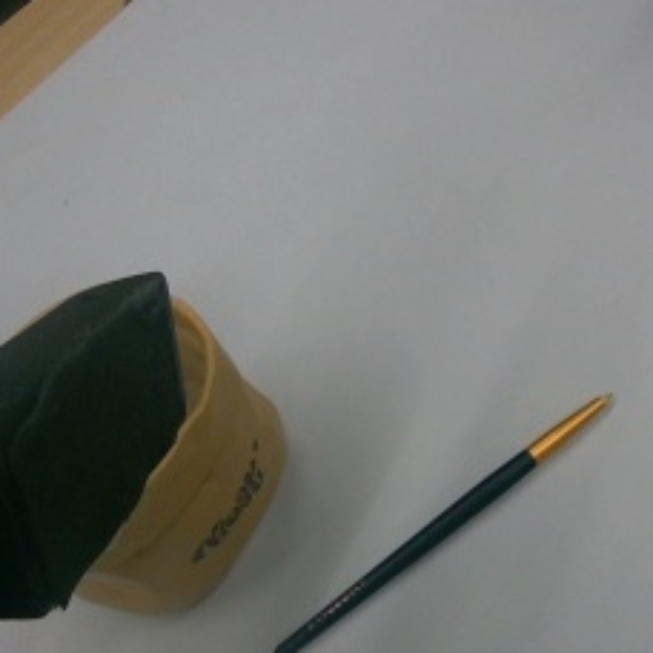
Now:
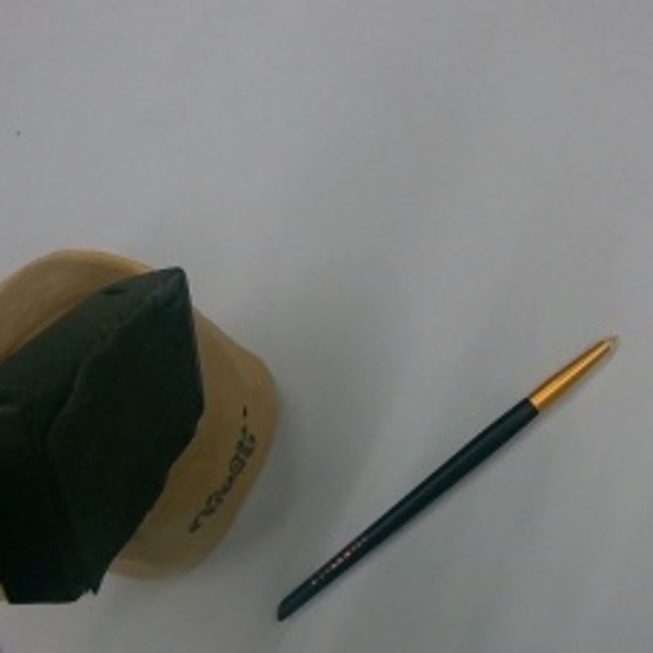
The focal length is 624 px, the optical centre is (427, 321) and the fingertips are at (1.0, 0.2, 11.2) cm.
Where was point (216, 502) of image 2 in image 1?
[221, 533]
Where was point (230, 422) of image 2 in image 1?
[240, 452]
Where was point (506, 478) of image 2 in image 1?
[506, 527]
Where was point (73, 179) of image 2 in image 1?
[110, 242]
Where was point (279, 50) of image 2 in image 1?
[310, 138]
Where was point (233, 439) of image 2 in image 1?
[241, 470]
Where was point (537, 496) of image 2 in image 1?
[536, 546]
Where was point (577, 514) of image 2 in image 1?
[576, 564]
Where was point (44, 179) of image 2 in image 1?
[84, 241]
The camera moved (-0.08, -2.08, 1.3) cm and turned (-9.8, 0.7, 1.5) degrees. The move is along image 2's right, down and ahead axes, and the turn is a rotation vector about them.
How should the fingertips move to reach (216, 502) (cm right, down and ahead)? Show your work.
In image 1: (221, 533)
Lens distortion: small
Corrected for the turn = (221, 533) rotated by (9.8, -0.7, -1.5) degrees = (225, 425)
Disparity in y = 425 - 502 = -77 px
Pixels from centre = 425 - 321 = 104 px
Depth = (focal length × move down - pixels from centre × move ahead) / disparity = (624 × (-2.08) - 104 × 1.3) / (-77) = (-1297.92 - 135.2) / (-77) = -1433.12 / (-77) = 18.6 cm
Right of the camera = (x - centre x) × depth / focal length = (216 - 427) × 18.6 / 624 = -6.3 cm
Down from the camera = (y - centre y) × depth / focal length = (502 - 321) × 18.6 / 624 = 5.4 cm
From the fingertips = (right, down, depth) - fingertips = (-6.3, 5.4, 18.6) - (1.0, 0.2, 11.2) = (-7.3, 5.2, 7.4) cm
If I closed now, would that point be between the fingertips? no
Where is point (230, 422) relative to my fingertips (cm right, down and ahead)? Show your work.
In image 1: (240, 452)
Lens distortion: small
Corrected for the turn = (240, 452) rotated by (9.8, -0.7, -1.5) degrees = (238, 349)
Disparity in y = 349 - 422 = -73 px
Pixels from centre = 349 - 321 = 28 px
Depth = (focal length × move down - pixels from centre × move ahead) / disparity = (624 × (-2.08) - 28 × 1.3) / (-73) = (-1297.92 - 36.4) / (-73) = -1334.32 / (-73) = 18.3 cm
Right of the camera = (x - centre x) × depth / focal length = (230 - 427) × 18.3 / 624 = -5.8 cm
Down from the camera = (y - centre y) × depth / focal length = (422 - 321) × 18.3 / 624 = 3.0 cm
From the fingertips = (right, down, depth) - fingertips = (-5.8, 3.0, 18.3) - (1.0, 0.2, 11.2) = (-6.8, 2.8, 7.1) cm
If I closed now, would that point be between the fingertips? no
